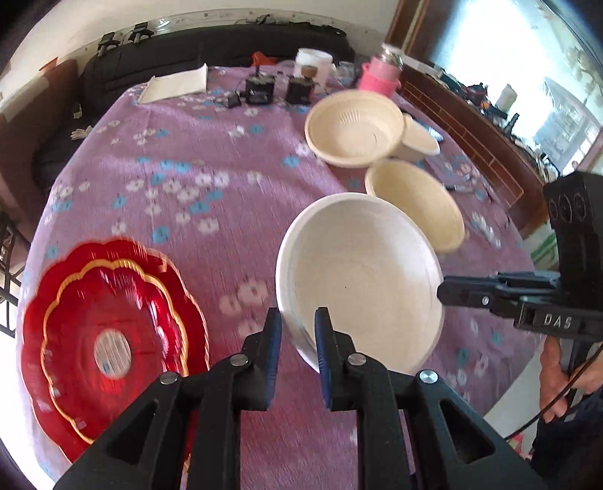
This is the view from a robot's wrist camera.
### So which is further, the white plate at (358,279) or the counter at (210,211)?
the counter

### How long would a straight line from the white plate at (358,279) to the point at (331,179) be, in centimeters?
approx. 16.2 centimeters

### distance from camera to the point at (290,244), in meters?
approx. 0.130 meters

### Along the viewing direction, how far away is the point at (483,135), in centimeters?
approx. 74.9 centimeters

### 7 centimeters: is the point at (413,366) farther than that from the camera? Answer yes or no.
yes

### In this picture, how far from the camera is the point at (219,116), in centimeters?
approx. 35.9 centimeters

